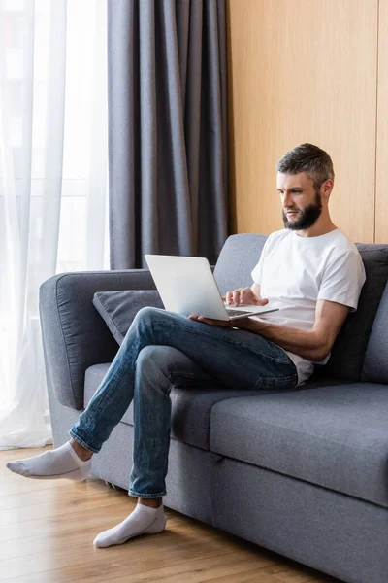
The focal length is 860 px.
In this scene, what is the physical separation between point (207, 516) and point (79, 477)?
41 cm

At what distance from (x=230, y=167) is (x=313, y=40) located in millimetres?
823

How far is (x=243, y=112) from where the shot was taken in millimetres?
3918

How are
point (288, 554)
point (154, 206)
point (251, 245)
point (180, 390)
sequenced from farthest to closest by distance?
point (154, 206) > point (251, 245) > point (180, 390) > point (288, 554)

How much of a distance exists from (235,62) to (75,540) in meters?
2.39

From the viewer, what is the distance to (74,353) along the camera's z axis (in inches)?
120

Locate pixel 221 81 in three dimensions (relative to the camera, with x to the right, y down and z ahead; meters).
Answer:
(0.13, -0.98, 4.01)

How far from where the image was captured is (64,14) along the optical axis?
3.65 m

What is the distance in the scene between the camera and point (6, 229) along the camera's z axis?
142 inches

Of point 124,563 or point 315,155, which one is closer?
point 124,563

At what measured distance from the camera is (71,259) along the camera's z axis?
3881mm

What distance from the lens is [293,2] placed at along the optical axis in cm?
354

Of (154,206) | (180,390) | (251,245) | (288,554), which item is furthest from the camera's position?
(154,206)

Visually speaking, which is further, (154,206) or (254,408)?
(154,206)

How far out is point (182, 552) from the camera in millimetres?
2367

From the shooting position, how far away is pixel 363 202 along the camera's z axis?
3.19 meters

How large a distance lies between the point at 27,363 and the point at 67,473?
1.21 m

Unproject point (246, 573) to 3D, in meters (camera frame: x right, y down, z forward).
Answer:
(0.14, 0.72, 2.21)

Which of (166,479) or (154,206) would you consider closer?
(166,479)

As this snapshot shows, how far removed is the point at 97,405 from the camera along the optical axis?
8.17 ft

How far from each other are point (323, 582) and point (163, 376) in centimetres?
71

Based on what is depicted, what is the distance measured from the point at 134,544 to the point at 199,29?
7.98 ft

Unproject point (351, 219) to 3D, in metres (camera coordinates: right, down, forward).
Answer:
(0.60, -0.27, 3.25)
